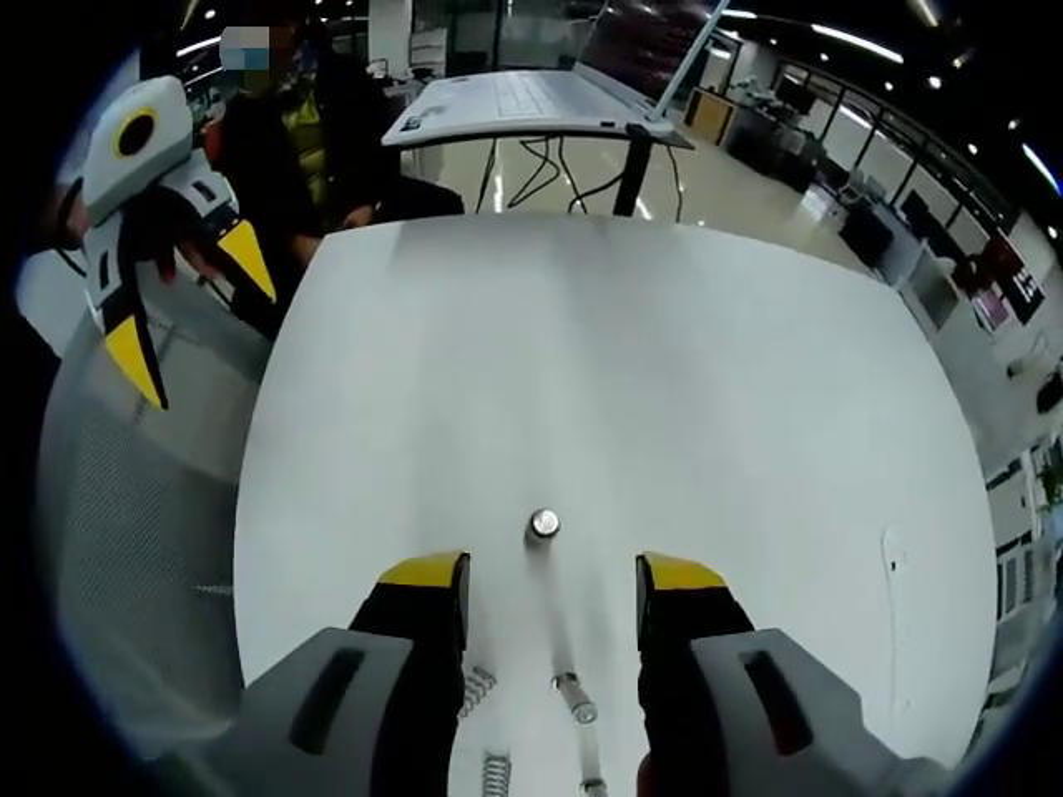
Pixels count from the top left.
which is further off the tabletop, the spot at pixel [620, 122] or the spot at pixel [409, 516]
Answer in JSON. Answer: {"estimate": "spot at pixel [620, 122]"}
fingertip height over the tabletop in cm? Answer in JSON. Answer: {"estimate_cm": 7.8}
